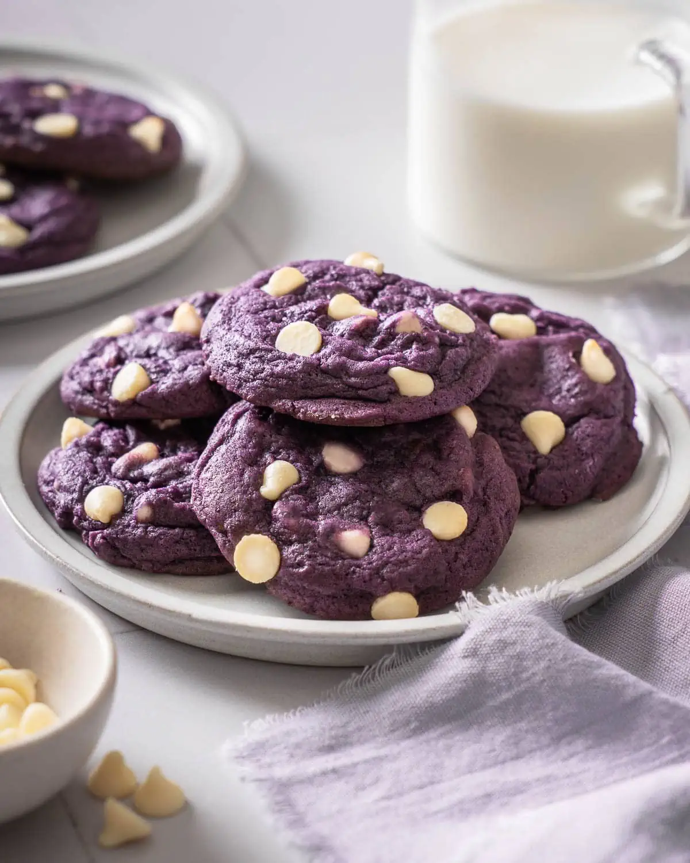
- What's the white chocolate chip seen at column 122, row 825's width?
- Approx. 0.4 inches.
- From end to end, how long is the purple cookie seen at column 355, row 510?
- Approx. 3.2 inches.
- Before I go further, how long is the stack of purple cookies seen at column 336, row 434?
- Approx. 5.9 inches.
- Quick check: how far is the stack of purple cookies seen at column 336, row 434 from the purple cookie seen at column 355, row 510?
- Approx. 0.9 inches.
